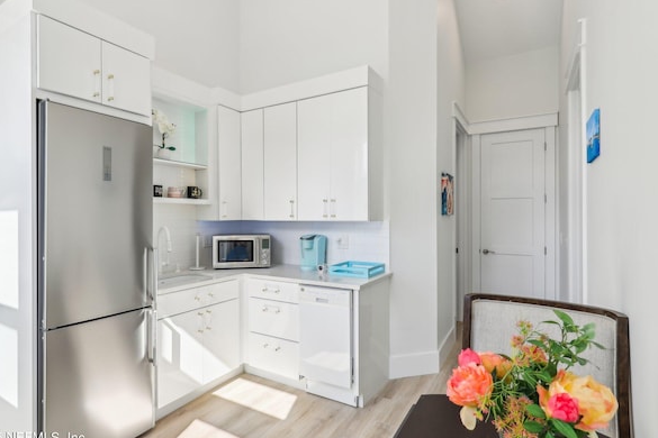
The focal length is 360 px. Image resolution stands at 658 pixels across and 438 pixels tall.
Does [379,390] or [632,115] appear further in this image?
[379,390]

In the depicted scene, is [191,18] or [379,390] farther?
[191,18]

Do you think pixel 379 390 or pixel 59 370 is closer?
pixel 59 370

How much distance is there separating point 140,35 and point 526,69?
4287 mm

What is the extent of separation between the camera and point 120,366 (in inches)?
81.1

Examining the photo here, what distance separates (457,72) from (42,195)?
4.02m

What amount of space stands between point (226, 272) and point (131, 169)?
133 cm

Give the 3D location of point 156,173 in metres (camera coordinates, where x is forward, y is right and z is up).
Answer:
(3.01, -1.46, 0.38)

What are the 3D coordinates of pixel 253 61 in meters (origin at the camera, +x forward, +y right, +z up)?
(3.89, -0.82, 1.71)

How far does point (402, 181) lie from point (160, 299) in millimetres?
2121

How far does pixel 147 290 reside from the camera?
2.21 metres

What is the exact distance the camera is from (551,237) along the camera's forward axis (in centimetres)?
431

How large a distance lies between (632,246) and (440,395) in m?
0.77

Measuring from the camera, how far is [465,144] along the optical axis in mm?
4603

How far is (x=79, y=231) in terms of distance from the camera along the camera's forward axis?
188 cm

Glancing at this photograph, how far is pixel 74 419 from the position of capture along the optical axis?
1.86 m

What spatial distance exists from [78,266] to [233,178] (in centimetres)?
169

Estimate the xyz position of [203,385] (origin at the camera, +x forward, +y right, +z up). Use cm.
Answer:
(271, -96, -127)

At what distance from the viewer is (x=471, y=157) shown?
4.73 metres

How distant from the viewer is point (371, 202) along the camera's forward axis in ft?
9.51

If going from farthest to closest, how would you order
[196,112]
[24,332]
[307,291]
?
[196,112] > [307,291] > [24,332]

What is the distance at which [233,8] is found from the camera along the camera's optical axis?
153 inches

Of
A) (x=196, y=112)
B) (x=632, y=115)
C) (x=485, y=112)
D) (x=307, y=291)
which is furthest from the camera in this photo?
(x=485, y=112)
